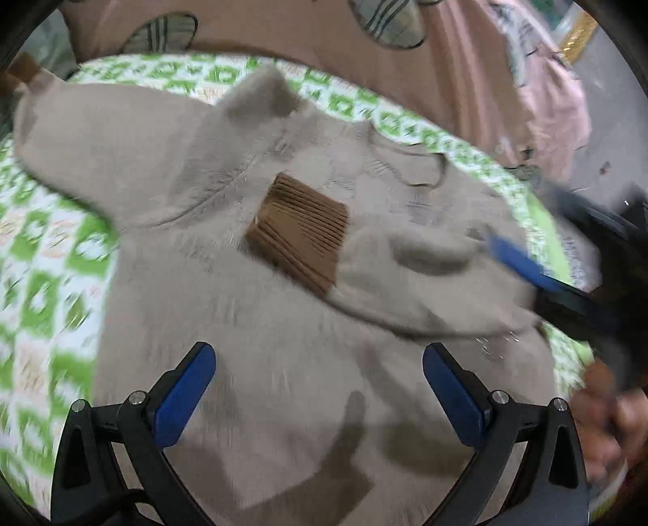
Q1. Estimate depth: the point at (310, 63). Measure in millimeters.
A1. The depth is 249 millimeters.

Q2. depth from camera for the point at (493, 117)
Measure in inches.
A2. I'd say 12.3 inches.

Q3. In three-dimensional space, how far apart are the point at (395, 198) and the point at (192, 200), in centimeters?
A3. 20.8 centimeters or so.

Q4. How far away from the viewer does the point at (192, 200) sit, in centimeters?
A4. Approximately 16.5 centimeters.

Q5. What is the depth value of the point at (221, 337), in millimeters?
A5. The point at (221, 337) sits about 134 millimeters away.

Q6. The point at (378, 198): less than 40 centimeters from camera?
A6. Yes

